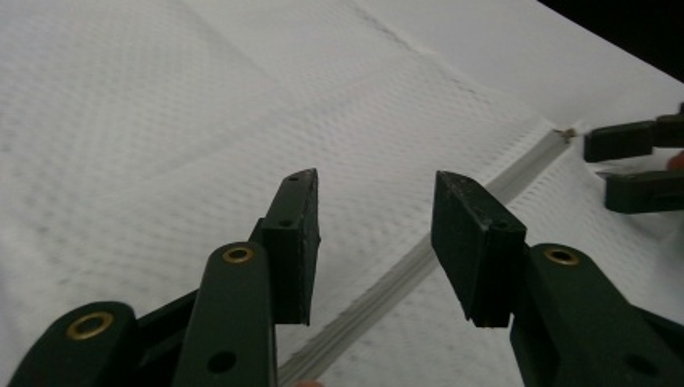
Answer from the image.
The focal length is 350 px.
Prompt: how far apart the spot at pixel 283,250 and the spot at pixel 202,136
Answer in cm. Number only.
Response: 13.7

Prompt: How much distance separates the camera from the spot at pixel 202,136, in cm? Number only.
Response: 18.9

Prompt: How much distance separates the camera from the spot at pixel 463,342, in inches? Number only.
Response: 6.0

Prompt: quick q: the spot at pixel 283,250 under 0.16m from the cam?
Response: yes

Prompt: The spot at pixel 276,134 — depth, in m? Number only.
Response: 0.201

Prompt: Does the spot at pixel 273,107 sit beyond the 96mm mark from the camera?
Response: yes

